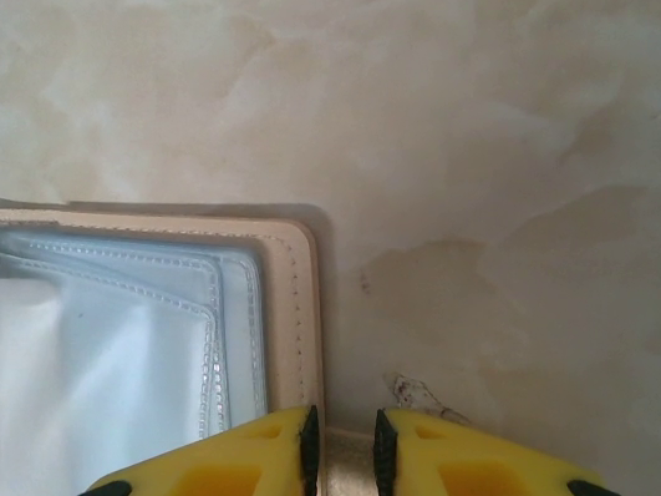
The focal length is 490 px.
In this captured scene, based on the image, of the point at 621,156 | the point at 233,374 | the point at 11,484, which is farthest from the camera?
the point at 11,484

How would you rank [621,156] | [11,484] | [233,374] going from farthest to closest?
[11,484]
[233,374]
[621,156]

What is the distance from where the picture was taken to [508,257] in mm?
78

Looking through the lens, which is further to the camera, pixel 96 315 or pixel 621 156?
pixel 96 315

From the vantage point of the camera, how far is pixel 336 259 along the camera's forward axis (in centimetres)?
8.8

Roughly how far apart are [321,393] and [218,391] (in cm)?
2.1

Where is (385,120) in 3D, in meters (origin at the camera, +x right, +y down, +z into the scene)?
(0.009, -0.021, 0.079)

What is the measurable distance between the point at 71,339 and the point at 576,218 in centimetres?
10.3

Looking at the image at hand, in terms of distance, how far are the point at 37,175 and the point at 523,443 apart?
11.1 centimetres

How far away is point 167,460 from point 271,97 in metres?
0.059

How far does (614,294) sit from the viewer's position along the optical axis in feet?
0.241

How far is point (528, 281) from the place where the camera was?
77 mm

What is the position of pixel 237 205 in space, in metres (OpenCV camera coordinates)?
(-0.017, -0.008, 0.092)

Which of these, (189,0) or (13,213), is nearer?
(189,0)

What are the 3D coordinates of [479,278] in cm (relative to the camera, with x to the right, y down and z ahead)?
(2.5, 0.5, 8.0)

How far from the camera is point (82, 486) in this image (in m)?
0.117

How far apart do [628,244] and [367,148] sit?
0.043m

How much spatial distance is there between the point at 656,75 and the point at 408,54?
0.115 feet

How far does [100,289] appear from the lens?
0.102m

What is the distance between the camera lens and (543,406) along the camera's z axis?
0.267ft

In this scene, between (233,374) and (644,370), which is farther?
(233,374)

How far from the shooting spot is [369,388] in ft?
0.300

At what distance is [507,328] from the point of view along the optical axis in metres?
0.080
